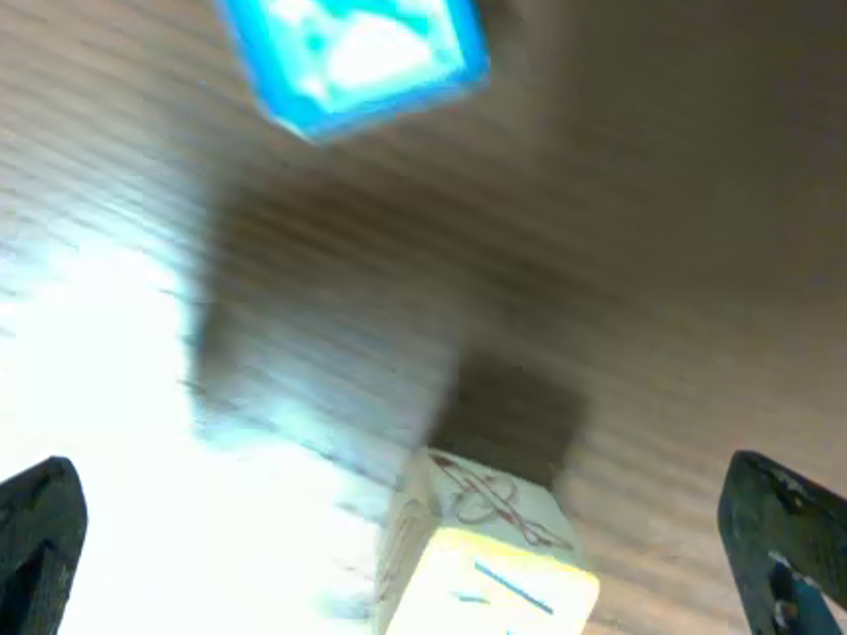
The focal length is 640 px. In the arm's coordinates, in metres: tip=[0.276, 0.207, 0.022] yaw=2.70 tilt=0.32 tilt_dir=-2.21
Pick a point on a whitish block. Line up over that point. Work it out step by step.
Whitish block: pixel (485, 541)
Spot straight below the gripper: (378, 431)
Offset right in the picture ≈ 0.016 m
Offset up in the picture ≈ -0.008 m
Picture right, in the arm's axes = (cos(yaw), sin(yaw)) = (cos(2.70), sin(2.70)) = (-0.904, 0.427)
Picture up, in the arm's axes = (-sin(yaw), cos(yaw)) = (-0.427, -0.904)
Move = offset right · picture right + offset up · picture up = 0.016 · (-0.904, 0.427) + (-0.008) · (-0.427, -0.904) = (-0.011, 0.014) m
Goal = tip + move = (0.276, 0.207) + (-0.011, 0.014) = (0.265, 0.221) m
Distance to move = √((-0.011)² + 0.014²) = 0.018 m
Lined up to begin with (within 0.02 m)? 0.018 < 0.02, so yes
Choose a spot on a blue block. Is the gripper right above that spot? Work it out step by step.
Blue block: pixel (347, 22)
Spot straight below the gripper: (378, 431)
Offset right in the picture ≈ -0.006 m
Offset up in the picture ≈ 0.070 m
Picture right, in the arm's axes = (cos(yaw), sin(yaw)) = (cos(2.70), sin(2.70)) = (-0.904, 0.427)
Picture up, in the arm's axes = (-sin(yaw), cos(yaw)) = (-0.427, -0.904)
Move = offset right · picture right + offset up · picture up = -0.006 · (-0.904, 0.427) + 0.070 · (-0.427, -0.904) = (-0.024, -0.066) m
Goal = tip + move = (0.276, 0.207) + (-0.024, -0.066) = (0.252, 0.141) m
Distance to move = √((-0.024)² + (-0.066)²) = 0.070 m
Lined up (within 0.02 m)? 0.070 ≥ 0.02, so no
